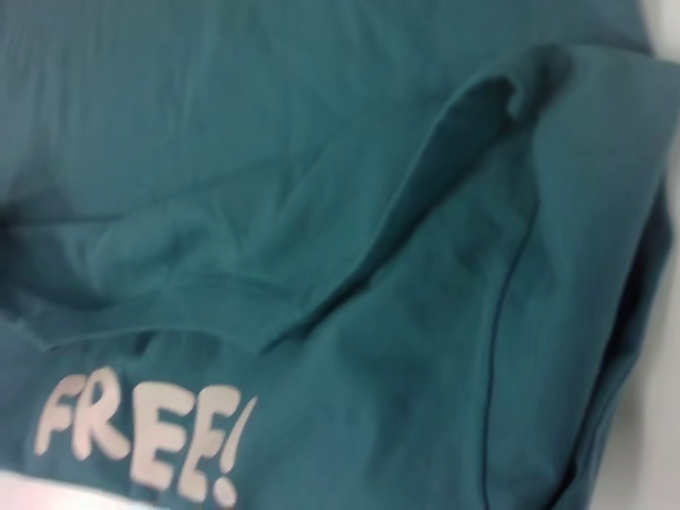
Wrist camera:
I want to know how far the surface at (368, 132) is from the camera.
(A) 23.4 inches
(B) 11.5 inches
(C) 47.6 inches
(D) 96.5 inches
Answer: (B)
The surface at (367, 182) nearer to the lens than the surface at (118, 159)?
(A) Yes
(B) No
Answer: (A)
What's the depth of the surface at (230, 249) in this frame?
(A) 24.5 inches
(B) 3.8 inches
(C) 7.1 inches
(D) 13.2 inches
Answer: (D)
